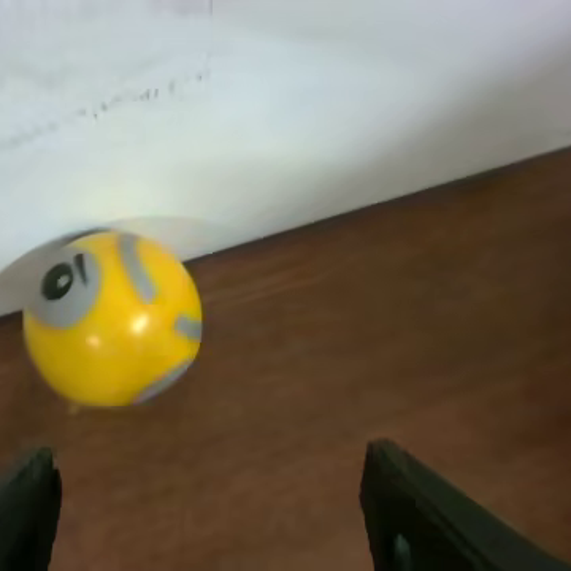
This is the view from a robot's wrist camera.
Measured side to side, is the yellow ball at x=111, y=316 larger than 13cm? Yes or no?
No.

